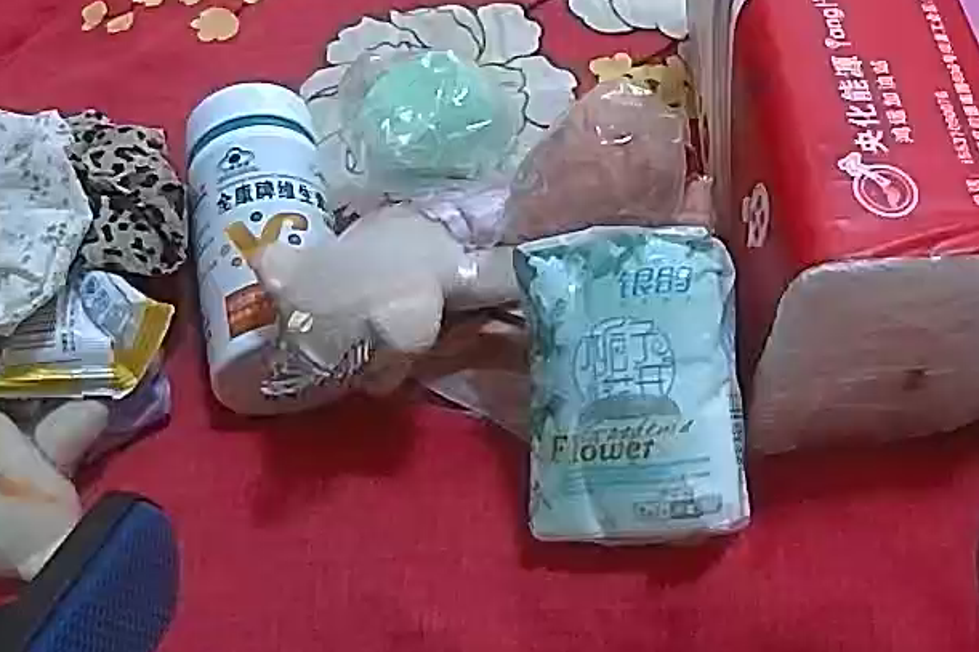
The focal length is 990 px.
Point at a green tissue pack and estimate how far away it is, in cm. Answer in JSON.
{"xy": [635, 311], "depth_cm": 23.7}
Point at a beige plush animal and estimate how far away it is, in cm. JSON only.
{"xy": [2, 507], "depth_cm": 24.6}
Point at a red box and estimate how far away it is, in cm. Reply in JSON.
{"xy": [875, 202], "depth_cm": 22.4}
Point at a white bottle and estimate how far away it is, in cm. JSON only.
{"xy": [252, 173], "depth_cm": 30.6}
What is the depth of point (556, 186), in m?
0.28
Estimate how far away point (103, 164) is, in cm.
30.4
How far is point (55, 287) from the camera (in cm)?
26.2
